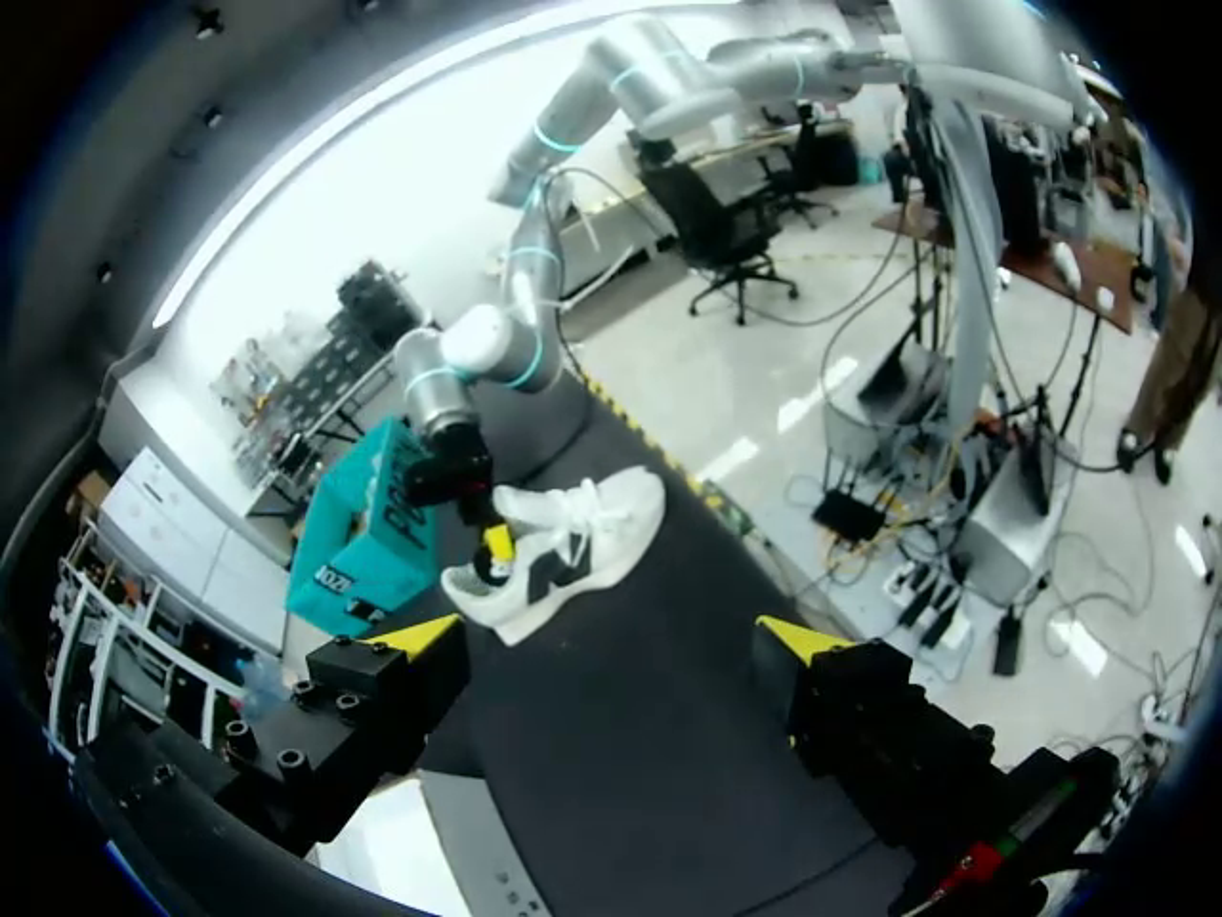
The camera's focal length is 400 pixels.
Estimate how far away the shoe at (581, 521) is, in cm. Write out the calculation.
True size ≈ 28.8 cm
Edges: (451, 599), (658, 475)
Size in pixels = √((658 - 451)² + (599 - 475)²) = 241 px
Distance from the camera = focal length × true size / size in pixels = 400 × 28.8 / 241 = 47.8 cm
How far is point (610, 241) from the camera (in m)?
3.189
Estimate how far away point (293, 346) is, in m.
2.190
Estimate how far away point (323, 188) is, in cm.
190.9
